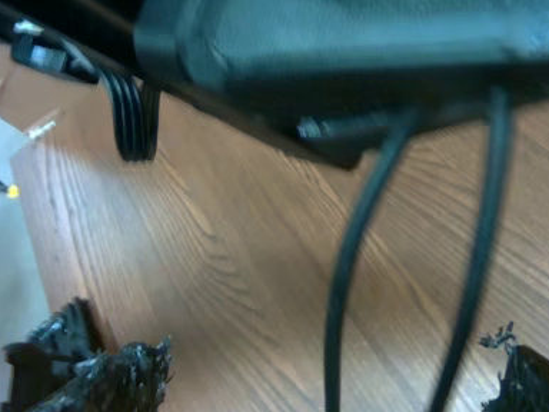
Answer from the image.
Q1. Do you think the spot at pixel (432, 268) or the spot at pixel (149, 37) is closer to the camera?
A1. It's the spot at pixel (149, 37).

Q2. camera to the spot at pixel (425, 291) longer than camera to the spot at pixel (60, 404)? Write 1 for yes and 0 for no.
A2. 1

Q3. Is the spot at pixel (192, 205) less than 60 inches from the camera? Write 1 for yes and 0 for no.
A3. 1

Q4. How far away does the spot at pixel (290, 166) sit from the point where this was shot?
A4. Maybe 25.1 inches.

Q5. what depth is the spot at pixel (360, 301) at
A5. It's roughly 20.1 inches from the lens.

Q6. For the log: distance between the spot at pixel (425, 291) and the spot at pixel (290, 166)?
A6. It's about 9.9 inches.

